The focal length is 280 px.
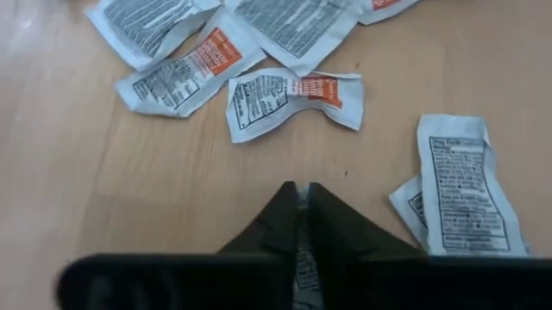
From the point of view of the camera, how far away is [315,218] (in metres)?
0.090

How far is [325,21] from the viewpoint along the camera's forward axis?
0.321 feet

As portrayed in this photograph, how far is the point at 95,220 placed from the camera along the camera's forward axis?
0.305ft

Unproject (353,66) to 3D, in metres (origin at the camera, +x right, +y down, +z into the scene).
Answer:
(0.028, -0.031, 0.099)

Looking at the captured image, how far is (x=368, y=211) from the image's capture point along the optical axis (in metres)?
0.089

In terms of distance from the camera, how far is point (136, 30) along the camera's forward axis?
4.12 inches

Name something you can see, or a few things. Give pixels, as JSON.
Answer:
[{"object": "thin packet", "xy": [302, 263]}]

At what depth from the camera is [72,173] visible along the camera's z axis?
9.7 cm

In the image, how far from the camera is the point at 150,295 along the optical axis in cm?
3.6

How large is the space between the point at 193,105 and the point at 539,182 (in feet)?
0.371

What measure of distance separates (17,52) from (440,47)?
0.169 metres

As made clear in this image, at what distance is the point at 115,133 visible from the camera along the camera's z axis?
99 mm

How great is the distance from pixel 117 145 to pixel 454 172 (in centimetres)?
11.2

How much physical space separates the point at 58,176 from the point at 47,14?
7.2cm

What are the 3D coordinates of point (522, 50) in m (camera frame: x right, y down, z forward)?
(0.090, -0.038, 0.101)
